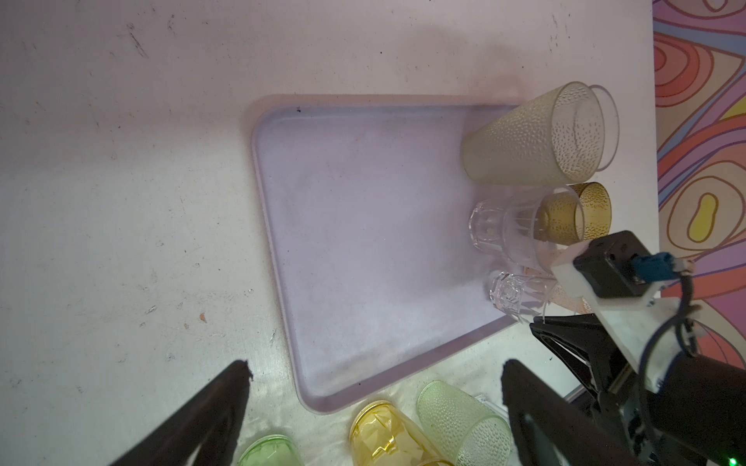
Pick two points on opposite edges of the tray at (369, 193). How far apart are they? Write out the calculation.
Actual span ≈ 27.3 cm
Opposite edges: (381, 106), (387, 385)
Span in pixels = √((387 − 381)² + (385 − 106)²) = 279 px
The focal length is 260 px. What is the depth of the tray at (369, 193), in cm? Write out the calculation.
Distance = focal length × actual span ÷ span in pixels = 260 × 27.3 ÷ 279 = 25.4 cm
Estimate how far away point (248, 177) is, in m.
0.221
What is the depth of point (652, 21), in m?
0.502
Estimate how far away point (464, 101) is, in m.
0.309
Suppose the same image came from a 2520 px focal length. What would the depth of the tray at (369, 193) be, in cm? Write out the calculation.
Distance = focal length × actual span ÷ span in pixels = 2520 × 27.3 ÷ 279 = 246.6 cm
